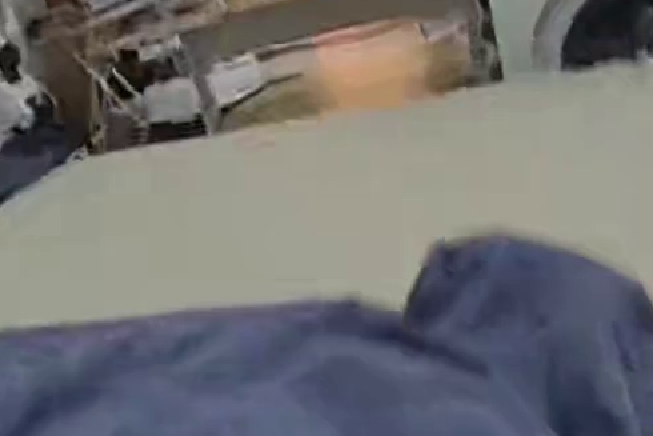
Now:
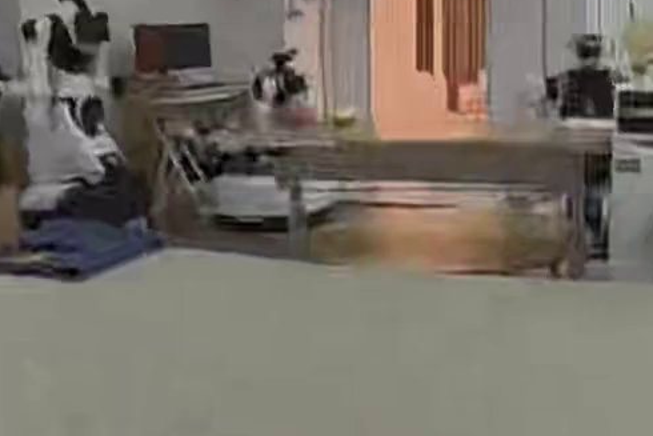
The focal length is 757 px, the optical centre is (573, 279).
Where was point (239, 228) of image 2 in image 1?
[171, 130]
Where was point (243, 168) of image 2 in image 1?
[170, 72]
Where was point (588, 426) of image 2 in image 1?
[420, 218]
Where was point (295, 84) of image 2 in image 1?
out of view
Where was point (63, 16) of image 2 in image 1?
out of view
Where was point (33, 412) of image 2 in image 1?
out of view
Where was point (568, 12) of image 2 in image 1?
out of view
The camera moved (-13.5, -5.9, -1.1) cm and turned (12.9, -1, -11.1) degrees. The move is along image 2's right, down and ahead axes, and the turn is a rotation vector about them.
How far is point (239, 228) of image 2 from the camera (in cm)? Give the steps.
Same point in image 1: (171, 130)
Lens distortion: too large to triangulate
Depth by eye ≈ 397.4 cm
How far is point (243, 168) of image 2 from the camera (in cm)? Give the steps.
Same point in image 1: (170, 72)
Lens distortion: too large to triangulate
Depth by eye ≈ 395.8 cm
